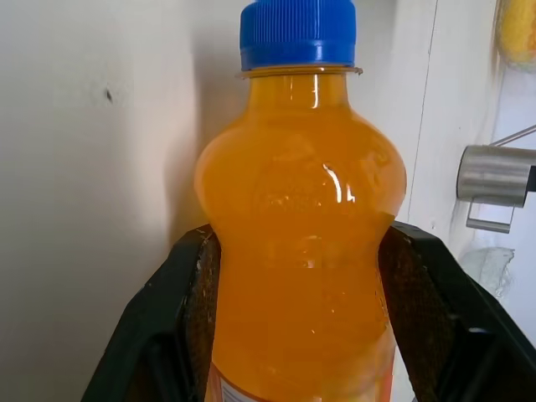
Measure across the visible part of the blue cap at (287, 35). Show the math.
Physical size ~ 2.8 cm
Edges: (239, 36), (356, 35)
Apparent size = sqrt((356 - 239)**2 + (36 - 35)**2) = 117 px
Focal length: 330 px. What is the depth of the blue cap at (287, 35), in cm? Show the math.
Depth = focal length * physical size / apparent size = 330 * 2.8 / 117 = 7.9 cm
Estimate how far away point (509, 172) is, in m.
0.382
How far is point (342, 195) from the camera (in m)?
0.075
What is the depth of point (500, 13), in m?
0.407
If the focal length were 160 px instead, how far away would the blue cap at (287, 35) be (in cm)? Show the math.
Depth = focal length * physical size / apparent size = 160 * 2.8 / 117 = 3.8 cm
